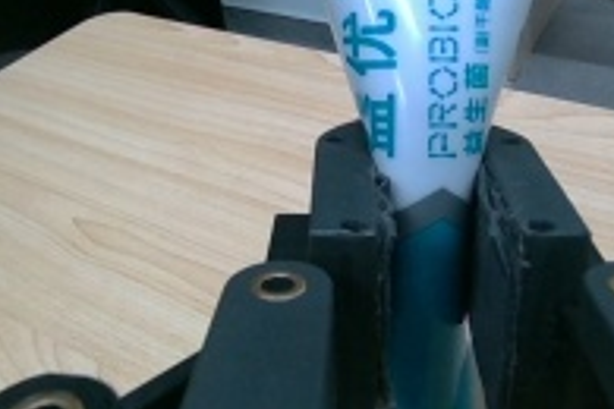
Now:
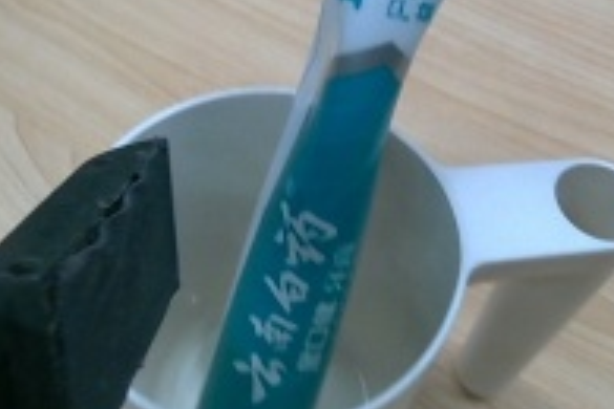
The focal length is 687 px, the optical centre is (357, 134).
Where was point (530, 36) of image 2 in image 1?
[610, 192]
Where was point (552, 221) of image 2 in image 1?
out of view
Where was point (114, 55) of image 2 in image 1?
[190, 281]
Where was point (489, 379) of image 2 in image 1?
out of view
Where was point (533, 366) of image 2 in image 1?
out of view
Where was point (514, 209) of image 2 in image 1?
out of view
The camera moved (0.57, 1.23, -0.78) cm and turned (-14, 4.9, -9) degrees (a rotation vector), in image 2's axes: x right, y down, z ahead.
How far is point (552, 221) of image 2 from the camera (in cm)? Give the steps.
Match in image 1: out of view, so can't triangulate
Estimated depth ≈ 13.5 cm
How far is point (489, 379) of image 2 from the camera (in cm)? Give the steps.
Match in image 1: out of view, so can't triangulate
Estimated depth ≈ 19.8 cm
